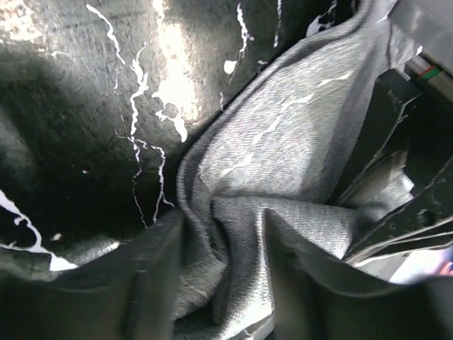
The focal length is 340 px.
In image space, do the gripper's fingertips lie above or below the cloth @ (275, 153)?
Below
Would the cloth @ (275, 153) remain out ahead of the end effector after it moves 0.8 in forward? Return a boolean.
True
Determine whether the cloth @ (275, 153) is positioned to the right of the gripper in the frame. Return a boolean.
True
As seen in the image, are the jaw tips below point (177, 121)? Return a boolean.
True
